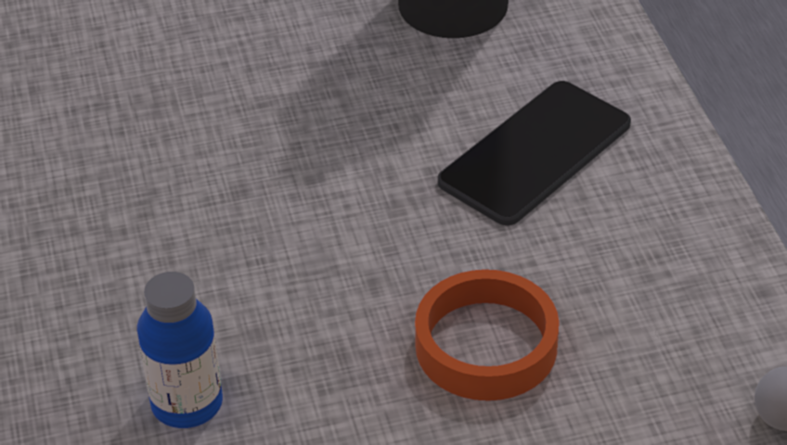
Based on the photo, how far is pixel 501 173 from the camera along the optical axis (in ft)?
4.16

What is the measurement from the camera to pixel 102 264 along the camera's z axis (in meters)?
1.22

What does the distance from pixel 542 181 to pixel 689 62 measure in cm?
128.0

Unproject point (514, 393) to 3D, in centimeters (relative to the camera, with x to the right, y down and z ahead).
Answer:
(7.7, 10.9, 112.9)

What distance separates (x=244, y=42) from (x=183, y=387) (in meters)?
0.39

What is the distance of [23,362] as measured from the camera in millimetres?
1160

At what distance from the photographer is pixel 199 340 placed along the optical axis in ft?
3.52

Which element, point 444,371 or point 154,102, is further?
point 154,102

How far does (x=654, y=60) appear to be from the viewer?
1.36m

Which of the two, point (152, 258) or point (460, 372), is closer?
point (460, 372)

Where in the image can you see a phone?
[534, 152]

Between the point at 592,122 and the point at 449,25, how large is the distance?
151 millimetres

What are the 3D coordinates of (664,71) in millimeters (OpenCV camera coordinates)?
(207, -115, 1356)

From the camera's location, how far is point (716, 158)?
1.28 meters

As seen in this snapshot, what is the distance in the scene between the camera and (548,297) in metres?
1.16

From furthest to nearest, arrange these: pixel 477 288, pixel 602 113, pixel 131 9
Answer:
pixel 131 9, pixel 602 113, pixel 477 288

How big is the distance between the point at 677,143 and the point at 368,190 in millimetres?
229

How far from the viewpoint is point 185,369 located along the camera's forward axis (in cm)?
107.9
